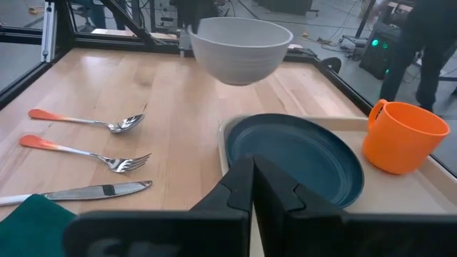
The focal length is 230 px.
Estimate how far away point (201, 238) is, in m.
0.034
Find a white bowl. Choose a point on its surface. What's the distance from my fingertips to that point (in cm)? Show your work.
Where the fingertips would meet: pixel (250, 167), depth ≈ 10.9 cm
White bowl: pixel (241, 48), depth ≈ 28.1 cm
Forward = object depth − fingertip depth = 28.1 − 10.9 = 17.2 cm
Right of the fingertips ≈ 0.7 cm
Down from the fingertips ≈ -11.5 cm
Distance = √(forward² + right² + down²) = √(17.2² + 0.7² + (-11.5)²) = 20.7 cm
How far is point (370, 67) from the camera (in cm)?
316.4
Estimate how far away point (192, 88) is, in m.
0.525
